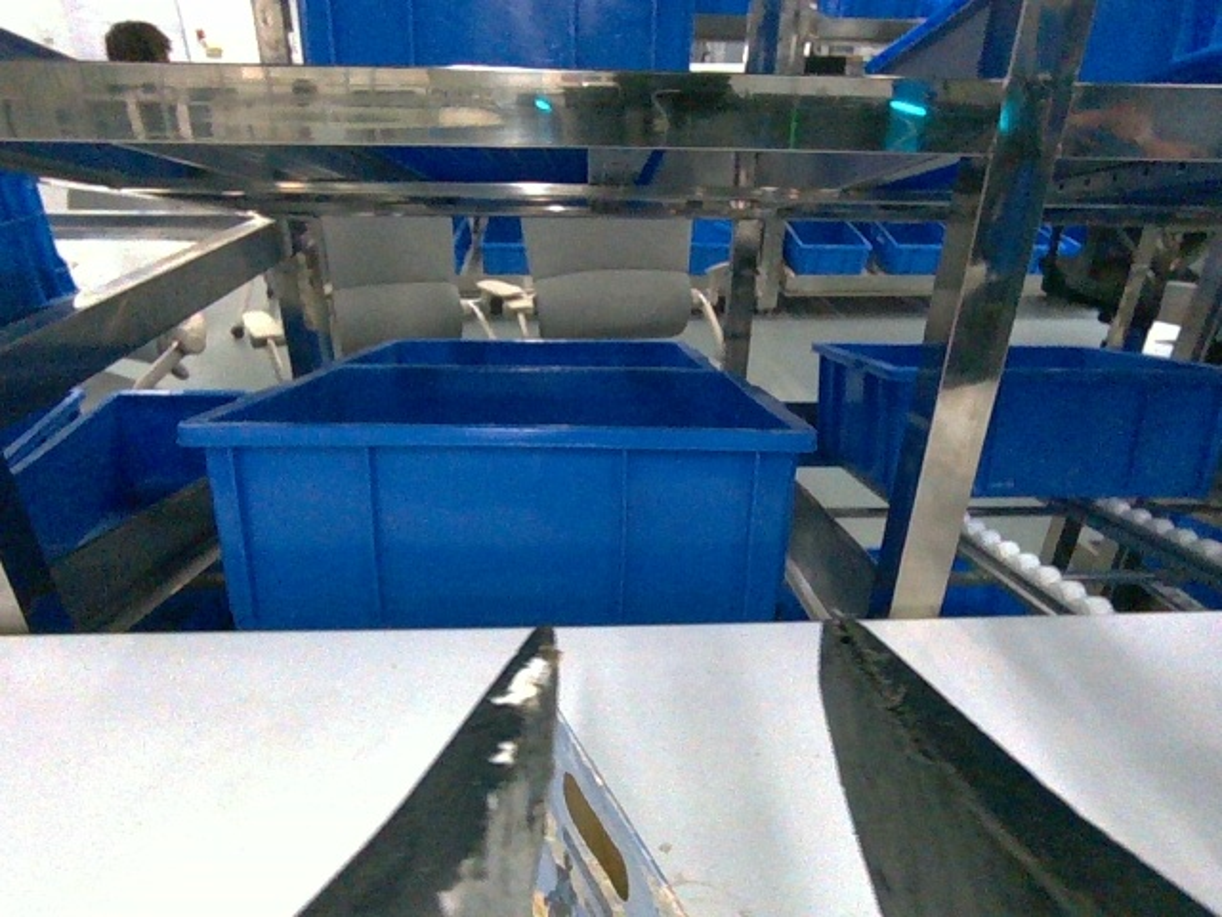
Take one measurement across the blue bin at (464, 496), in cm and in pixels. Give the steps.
Real size ≈ 43.1 cm
Edges: (214, 496), (791, 496)
Size in the image = 791 - 214 = 577 px
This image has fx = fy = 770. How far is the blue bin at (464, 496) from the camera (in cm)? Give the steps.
Distance from the camera = focal length * real size / size in the image = 770 * 43.1 / 577 = 57.5 cm
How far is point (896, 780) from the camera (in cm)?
8.2
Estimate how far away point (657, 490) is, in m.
0.581
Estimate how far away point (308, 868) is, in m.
0.376
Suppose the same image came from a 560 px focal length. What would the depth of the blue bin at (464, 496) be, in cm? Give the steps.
Distance from the camera = focal length * real size / size in the image = 560 * 43.1 / 577 = 41.8 cm
